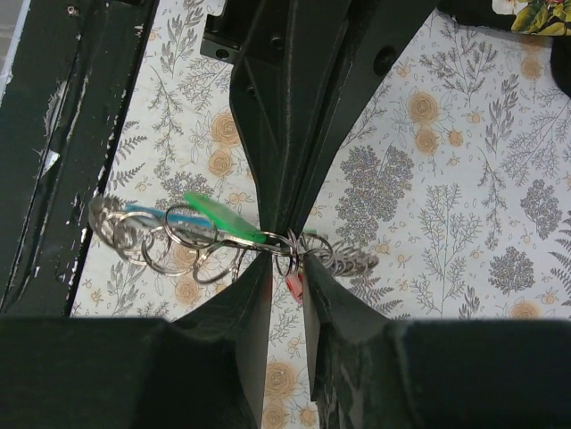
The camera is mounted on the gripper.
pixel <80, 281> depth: 0.38m
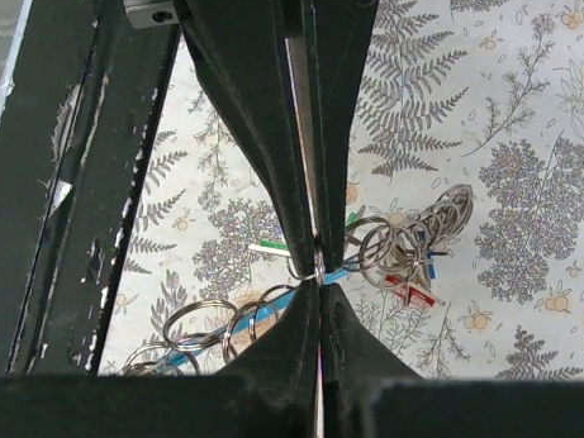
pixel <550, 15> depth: 0.37m
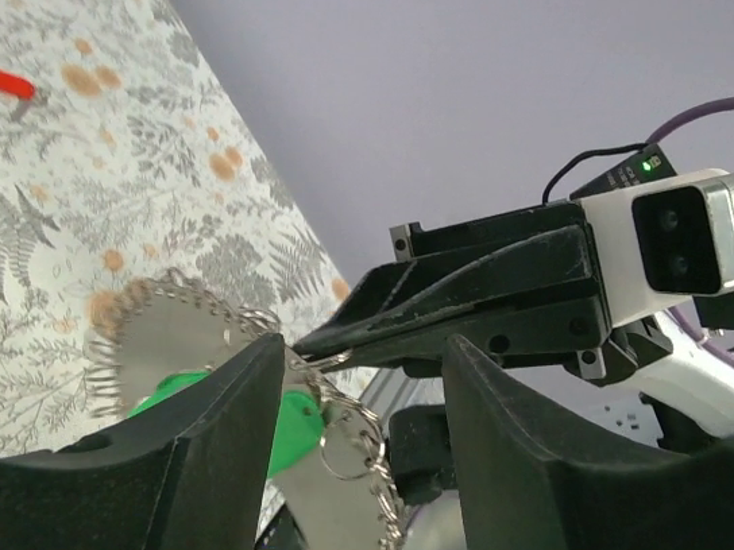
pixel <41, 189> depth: 0.45m
